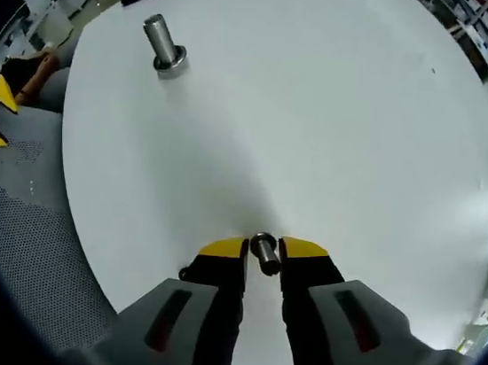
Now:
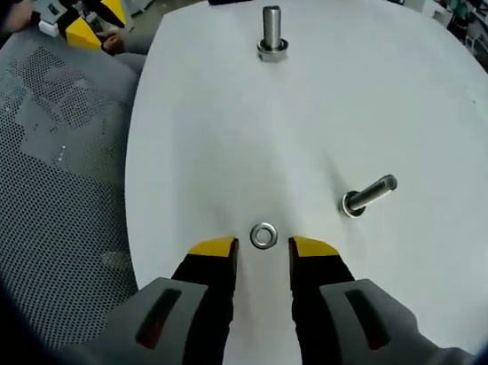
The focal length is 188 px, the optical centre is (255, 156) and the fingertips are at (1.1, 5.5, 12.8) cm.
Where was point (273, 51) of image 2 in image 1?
[171, 66]
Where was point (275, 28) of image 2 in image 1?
[165, 40]
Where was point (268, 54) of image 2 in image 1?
[165, 71]
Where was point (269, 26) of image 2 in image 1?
[156, 39]
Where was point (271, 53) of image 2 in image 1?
[169, 69]
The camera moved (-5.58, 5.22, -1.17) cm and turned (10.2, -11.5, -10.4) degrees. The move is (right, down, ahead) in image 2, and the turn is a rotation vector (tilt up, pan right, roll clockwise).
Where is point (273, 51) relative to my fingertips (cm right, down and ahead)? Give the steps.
Match in image 1: (171, 66)
Lens distortion: significant, but it mostly cancels in the depth
Without the rotation = (171, 66) rotated by (-10.2, 11.5, 10.4) degrees = (229, 99)
Parallax in y = 99 - 51 = 48 px
Pixels from centre = 99 - 156 = -57 px
Depth = (focal length × move down - pixels from centre × move ahead) / parallax = (188 × 5.22 - (-57) × (-1.17)) / 48 = (981.36 - 66.69) / 48 = 914.67 / 48 = 19.1 cm
Right of the camera ≈ 2.1 cm
Down from the camera ≈ -12.0 cm
From the fingertips = (right, down, depth) - fingertips = (2.1, -12.0, 19.1) - (1.1, 5.5, 12.8) = (1.0, -17.5, 6.3) cm
Between the fingers? no
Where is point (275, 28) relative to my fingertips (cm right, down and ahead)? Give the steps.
Match in image 1: (165, 40)
Lens distortion: significant, but it mostly cancels in the depth
Without the rotation = (165, 40) rotated by (-10.2, 11.5, 10.4) degrees = (229, 78)
Parallax in y = 78 - 28 = 50 px
Pixels from centre = 78 - 156 = -78 px
Depth = (focal length × move down - pixels from centre × move ahead) / parallax = (188 × 5.22 - (-78) × (-1.17)) / 50 = (981.36 - 91.26) / 50 = 890.1 / 50 = 17.8 cm
Right of the camera ≈ 2.3 cm
Down from the camera ≈ -14.5 cm
From the fingertips = (right, down, depth) - fingertips = (2.3, -14.5, 17.8) - (1.1, 5.5, 12.8) = (1.2, -20.0, 5.0) cm
Between the fingers? no
